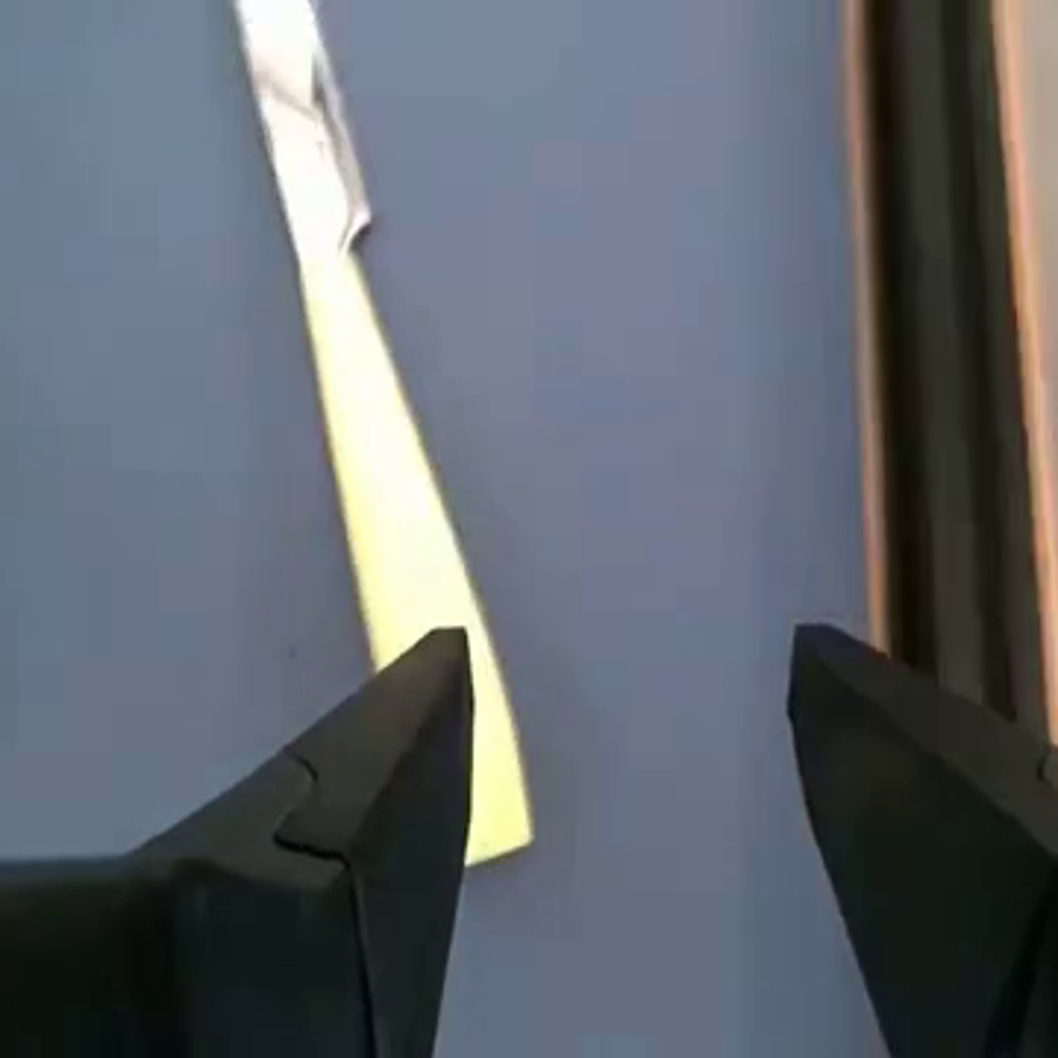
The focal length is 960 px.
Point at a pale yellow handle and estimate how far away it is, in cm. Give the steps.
Position in the image: (407, 556)
Edge pixels: (356, 571), (453, 538)
Size in pixels = √((453 - 356)² + (571 - 538)²) = 102 px
Physical size ≈ 1.7 cm
Distance from the camera = focal length · physical size / size in pixels = 960 · 1.7 / 102 = 16.0 cm
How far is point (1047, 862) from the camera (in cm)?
6.0
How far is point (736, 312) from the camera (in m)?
0.187
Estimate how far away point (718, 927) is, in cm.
16.1
